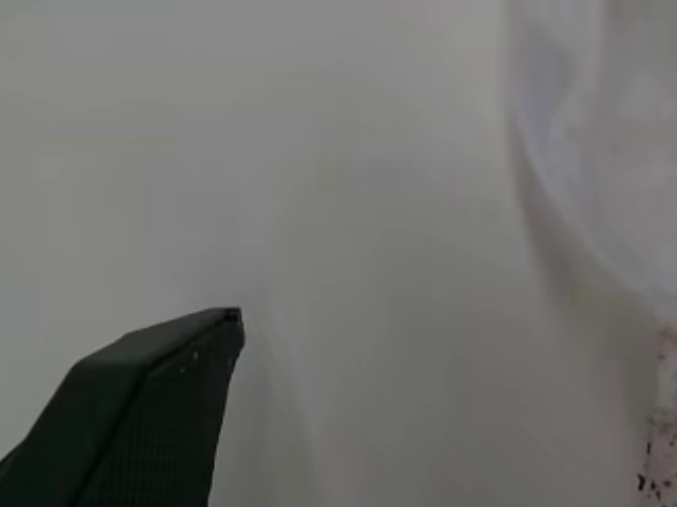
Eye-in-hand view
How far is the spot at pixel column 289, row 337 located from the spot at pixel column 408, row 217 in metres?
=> 0.025
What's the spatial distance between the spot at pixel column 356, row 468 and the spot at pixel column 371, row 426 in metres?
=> 0.006
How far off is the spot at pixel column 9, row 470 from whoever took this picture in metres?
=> 0.066
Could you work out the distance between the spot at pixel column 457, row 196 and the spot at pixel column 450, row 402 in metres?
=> 0.031
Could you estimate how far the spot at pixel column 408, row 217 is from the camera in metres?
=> 0.126
